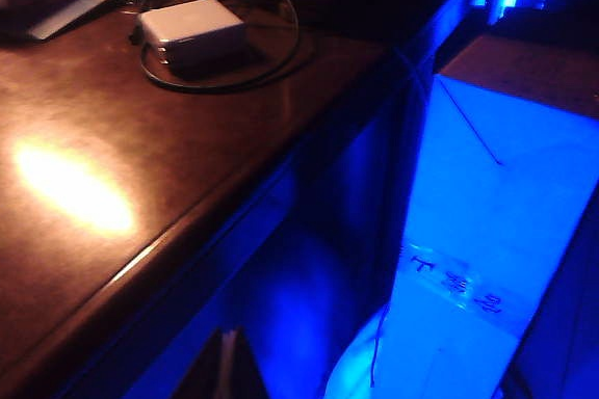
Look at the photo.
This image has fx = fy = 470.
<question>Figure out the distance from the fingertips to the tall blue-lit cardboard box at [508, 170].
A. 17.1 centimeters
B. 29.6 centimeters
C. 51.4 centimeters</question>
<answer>B</answer>
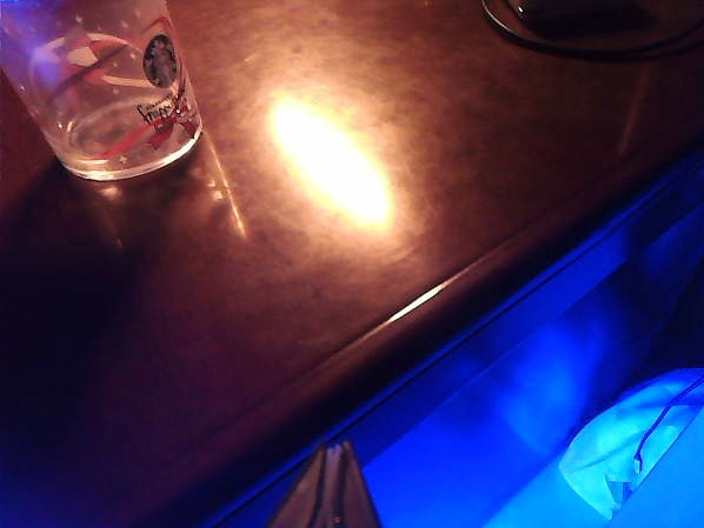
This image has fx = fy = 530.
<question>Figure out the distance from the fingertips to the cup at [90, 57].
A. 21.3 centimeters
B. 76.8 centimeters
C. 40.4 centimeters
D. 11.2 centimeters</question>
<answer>A</answer>
